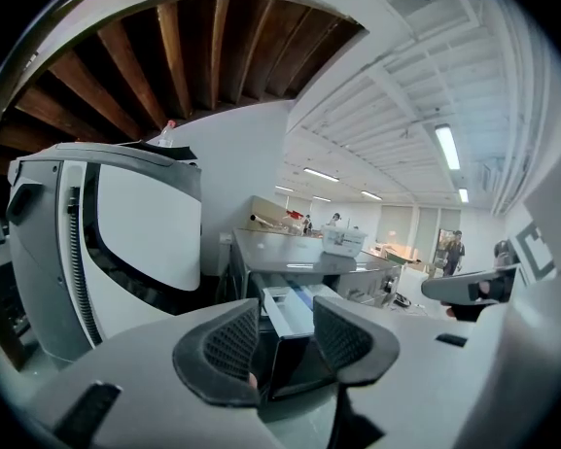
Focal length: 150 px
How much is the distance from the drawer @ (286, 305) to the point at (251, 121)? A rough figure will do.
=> 6 ft
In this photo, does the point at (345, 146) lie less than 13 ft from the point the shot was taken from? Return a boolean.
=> true
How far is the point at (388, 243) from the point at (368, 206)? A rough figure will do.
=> About 5 ft.
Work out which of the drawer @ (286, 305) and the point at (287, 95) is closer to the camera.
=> The drawer @ (286, 305) is closer to the camera.
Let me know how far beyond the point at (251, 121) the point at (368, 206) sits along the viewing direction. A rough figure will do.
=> The gap is 12 ft.
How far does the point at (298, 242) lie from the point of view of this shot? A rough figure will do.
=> Roughly 2 ft from the viewpoint.
